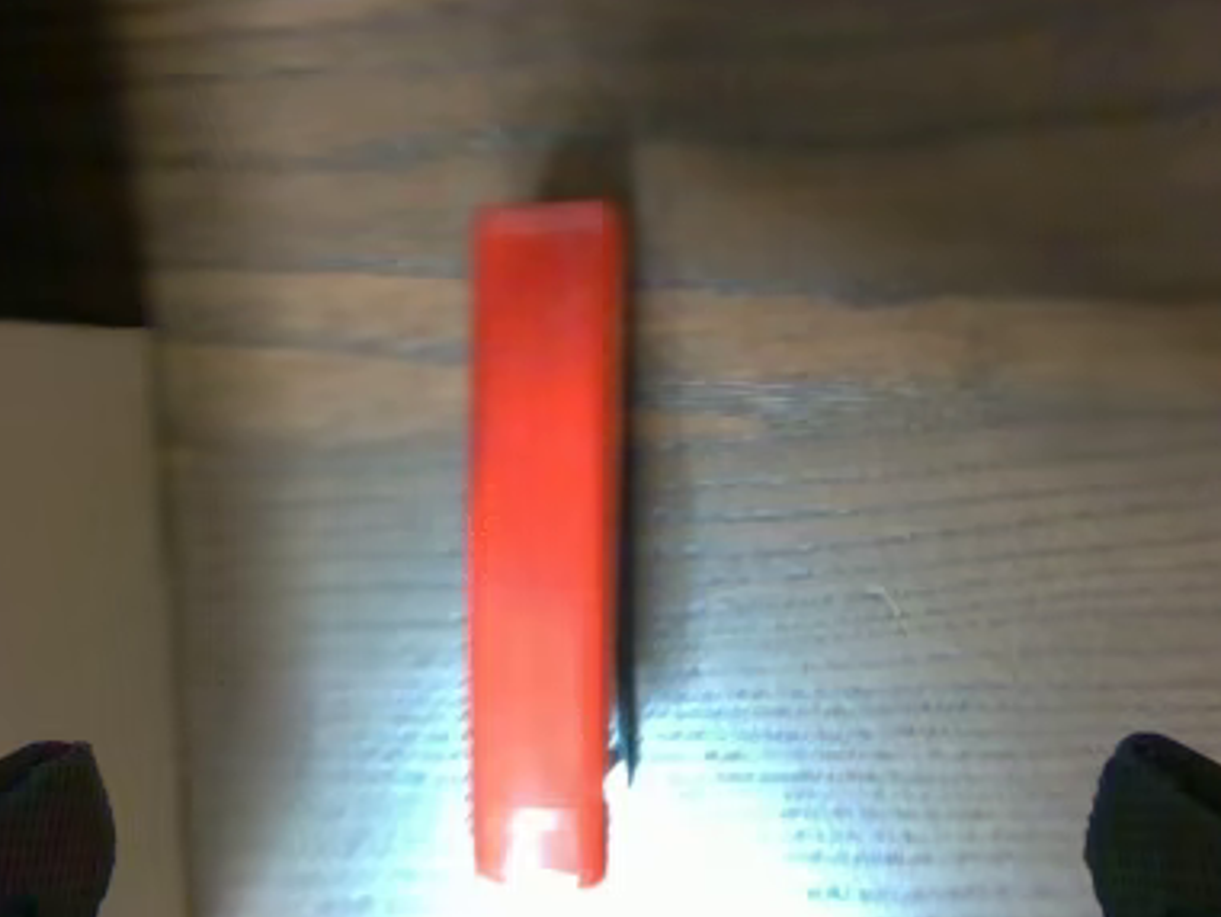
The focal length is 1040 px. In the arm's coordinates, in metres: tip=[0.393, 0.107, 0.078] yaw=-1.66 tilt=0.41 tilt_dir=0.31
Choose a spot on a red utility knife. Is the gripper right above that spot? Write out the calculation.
Red utility knife: at (549, 248)
Where the gripper would land: (678, 614)
Offset right in the image ≈ -0.017 m
Offset up in the image ≈ 0.061 m
Image right, in the arm's axes = (cos(yaw), sin(yaw)) = (cos(-1.66), sin(-1.66)) = (-0.089, -0.996)
Image up, in the arm's axes = (-sin(yaw), cos(yaw)) = (0.996, -0.089)
Move = offset right · image right + offset up · image up = -0.017 · (-0.089, -0.996) + 0.061 · (0.996, -0.089) = (0.062, 0.012) m
Goal = tip + move = (0.393, 0.107) + (0.062, 0.012) = (0.455, 0.119) m
Length of the move = √(0.062² + 0.012²) = 0.063 m
Lined up (within 0.02 m)? 0.063 ≥ 0.02, so no
